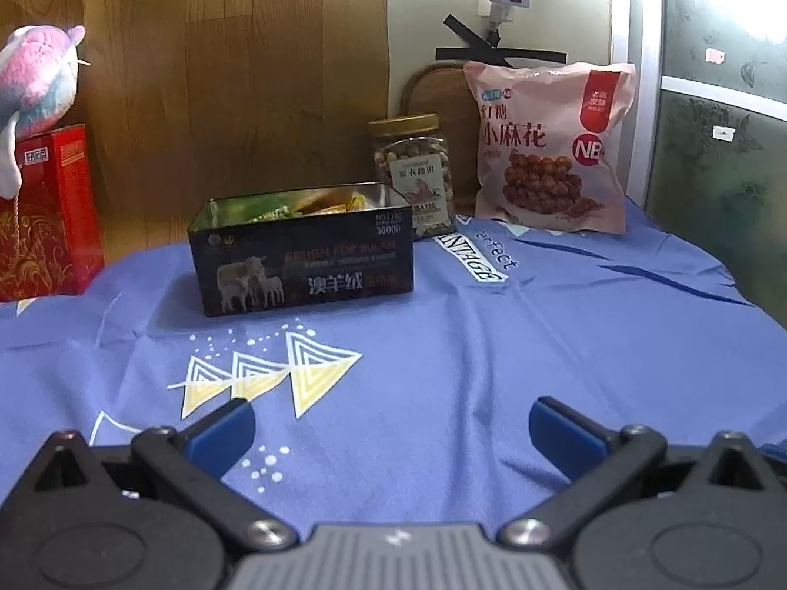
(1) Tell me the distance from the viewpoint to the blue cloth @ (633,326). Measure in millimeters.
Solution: 354
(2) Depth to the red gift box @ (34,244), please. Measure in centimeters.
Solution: 37.2
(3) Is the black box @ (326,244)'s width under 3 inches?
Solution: no
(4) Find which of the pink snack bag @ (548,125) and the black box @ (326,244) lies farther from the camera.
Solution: pink snack bag
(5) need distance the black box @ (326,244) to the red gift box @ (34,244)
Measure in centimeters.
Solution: 35.7
